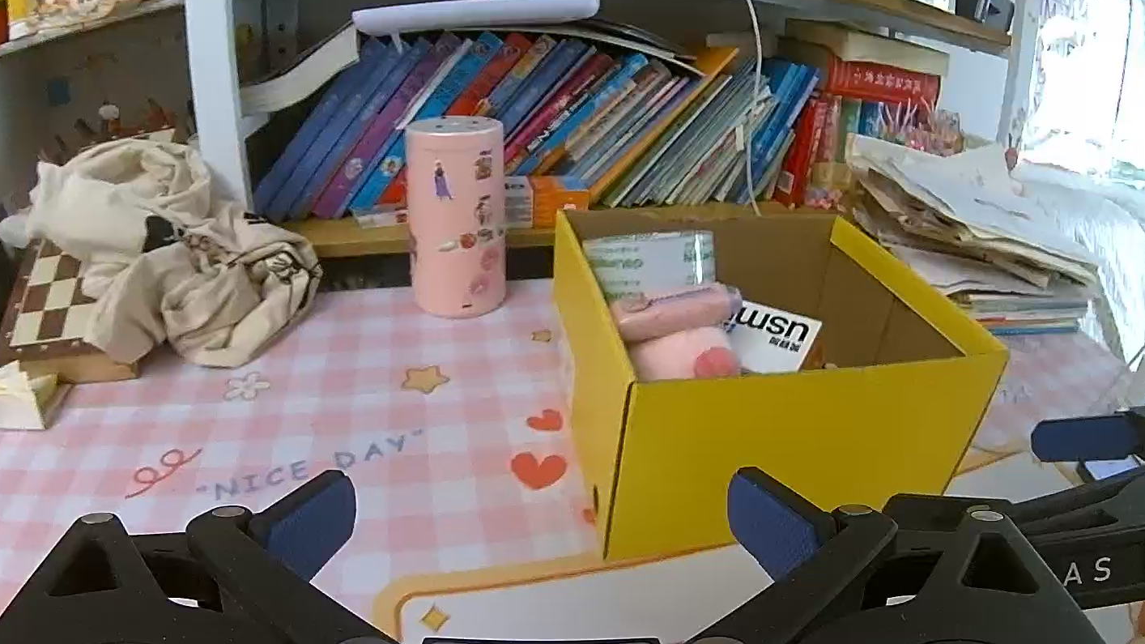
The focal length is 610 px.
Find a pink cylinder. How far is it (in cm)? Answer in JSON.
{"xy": [453, 155], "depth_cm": 46.7}
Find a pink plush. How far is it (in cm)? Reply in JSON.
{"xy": [692, 352], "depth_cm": 31.7}
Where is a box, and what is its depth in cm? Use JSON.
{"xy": [867, 429], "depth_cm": 28.9}
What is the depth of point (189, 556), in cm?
8.0
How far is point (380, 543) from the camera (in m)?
0.317
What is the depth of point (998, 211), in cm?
56.4
